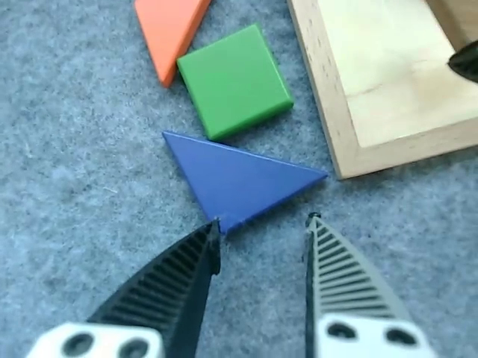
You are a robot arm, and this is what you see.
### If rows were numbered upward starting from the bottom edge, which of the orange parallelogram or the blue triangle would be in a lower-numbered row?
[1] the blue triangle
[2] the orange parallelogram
[1] the blue triangle

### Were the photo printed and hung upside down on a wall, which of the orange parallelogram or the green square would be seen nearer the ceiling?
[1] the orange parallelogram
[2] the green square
[2] the green square

